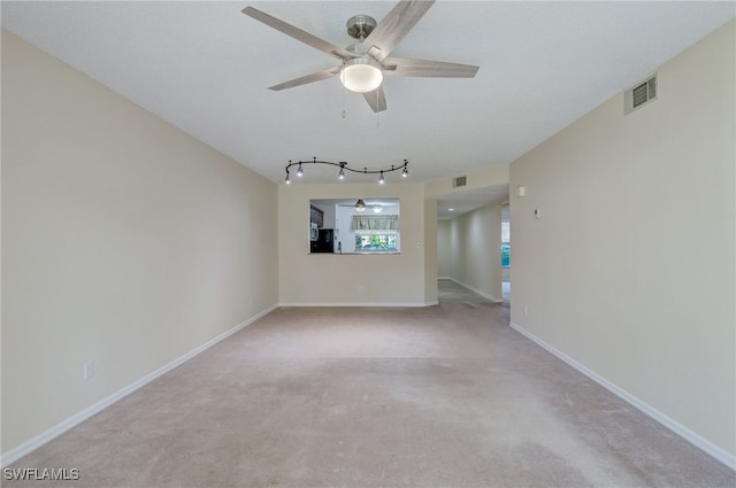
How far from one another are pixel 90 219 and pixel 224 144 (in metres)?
1.84

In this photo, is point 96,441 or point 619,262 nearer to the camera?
point 96,441

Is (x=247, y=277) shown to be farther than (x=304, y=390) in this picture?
Yes

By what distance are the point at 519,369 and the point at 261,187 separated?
15.3ft

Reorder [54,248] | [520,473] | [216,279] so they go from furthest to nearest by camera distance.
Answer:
[216,279], [54,248], [520,473]

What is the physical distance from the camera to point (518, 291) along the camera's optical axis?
4574mm

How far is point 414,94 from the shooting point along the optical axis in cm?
266

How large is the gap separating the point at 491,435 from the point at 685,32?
8.77 ft

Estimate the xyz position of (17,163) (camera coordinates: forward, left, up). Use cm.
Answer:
(191, 205, 47)

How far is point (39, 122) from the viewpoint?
203cm

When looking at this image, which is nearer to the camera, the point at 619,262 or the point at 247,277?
the point at 619,262

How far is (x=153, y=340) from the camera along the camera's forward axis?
9.84 ft

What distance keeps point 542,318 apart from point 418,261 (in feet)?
9.35

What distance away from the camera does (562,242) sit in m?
3.42

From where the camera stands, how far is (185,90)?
8.37ft

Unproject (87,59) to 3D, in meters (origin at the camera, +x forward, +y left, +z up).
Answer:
(2.14, 1.84, 1.21)

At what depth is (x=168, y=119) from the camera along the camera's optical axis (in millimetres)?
3141

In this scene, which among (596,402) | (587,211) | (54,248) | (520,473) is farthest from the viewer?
(587,211)

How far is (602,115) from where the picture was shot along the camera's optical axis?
110 inches

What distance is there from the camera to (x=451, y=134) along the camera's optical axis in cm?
360

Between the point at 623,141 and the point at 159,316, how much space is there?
4286mm

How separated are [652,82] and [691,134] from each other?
1.78 feet

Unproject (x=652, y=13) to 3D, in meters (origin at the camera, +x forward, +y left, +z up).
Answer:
(1.74, -1.51, 1.23)
